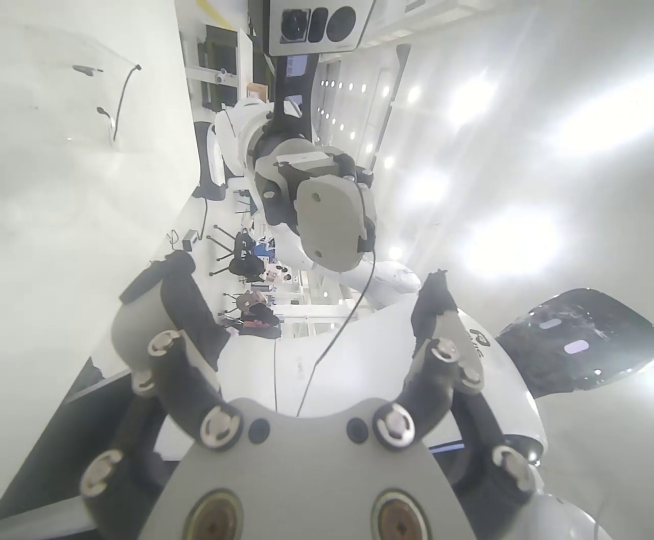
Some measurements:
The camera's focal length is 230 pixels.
which nearer the spot at (478, 279) or the spot at (396, 140) ... The spot at (478, 279)
far object the spot at (552, 138) vs the spot at (197, 102) ... The spot at (552, 138)
measured depth of the spot at (452, 129) ... 13.3 ft
nearer item, the spot at (581, 321) vs the spot at (513, 289) ... The spot at (581, 321)
measured distance the spot at (581, 321) to the spot at (396, 140) ... 18.5 ft
